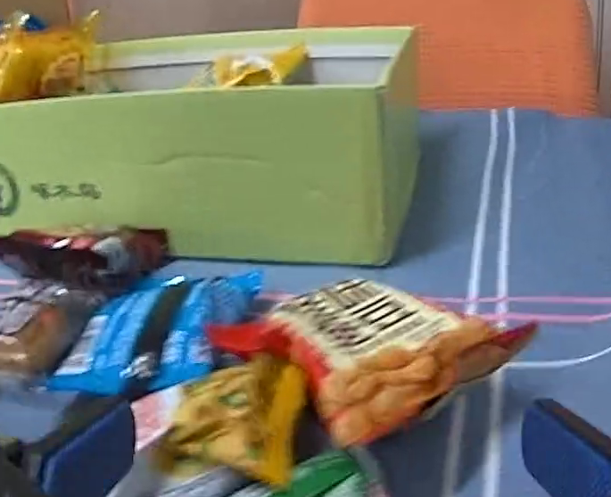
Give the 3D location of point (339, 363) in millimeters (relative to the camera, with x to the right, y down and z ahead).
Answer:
(10, 36, 205)

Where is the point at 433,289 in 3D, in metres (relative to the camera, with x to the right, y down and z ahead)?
(0.060, 0.019, 0.306)

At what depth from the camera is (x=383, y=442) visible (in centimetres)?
22.4

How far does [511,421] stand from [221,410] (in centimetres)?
10.6

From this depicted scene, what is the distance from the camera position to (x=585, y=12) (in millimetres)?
711

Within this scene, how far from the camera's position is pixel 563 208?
0.36 m

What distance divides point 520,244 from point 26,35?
12.88 inches

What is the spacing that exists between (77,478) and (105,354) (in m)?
0.15

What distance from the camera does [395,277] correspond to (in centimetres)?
31.8

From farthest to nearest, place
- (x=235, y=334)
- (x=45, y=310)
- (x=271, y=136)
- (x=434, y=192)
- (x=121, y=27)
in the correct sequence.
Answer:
(x=121, y=27), (x=434, y=192), (x=271, y=136), (x=45, y=310), (x=235, y=334)

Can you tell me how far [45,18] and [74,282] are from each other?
2.696 ft

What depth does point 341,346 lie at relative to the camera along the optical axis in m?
0.22

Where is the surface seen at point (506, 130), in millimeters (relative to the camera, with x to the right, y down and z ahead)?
(149, -88, 477)

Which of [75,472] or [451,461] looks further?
[451,461]

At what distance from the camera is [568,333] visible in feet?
0.86

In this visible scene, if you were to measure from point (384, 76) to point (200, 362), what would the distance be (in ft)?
0.51

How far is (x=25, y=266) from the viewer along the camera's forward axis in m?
0.29

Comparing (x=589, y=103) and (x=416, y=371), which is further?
(x=589, y=103)

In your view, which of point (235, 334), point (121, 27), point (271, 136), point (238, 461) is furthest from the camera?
point (121, 27)

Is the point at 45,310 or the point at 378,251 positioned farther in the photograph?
the point at 378,251

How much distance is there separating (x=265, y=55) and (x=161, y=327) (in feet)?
0.82

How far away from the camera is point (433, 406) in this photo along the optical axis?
201 millimetres

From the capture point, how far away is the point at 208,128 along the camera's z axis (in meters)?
0.31
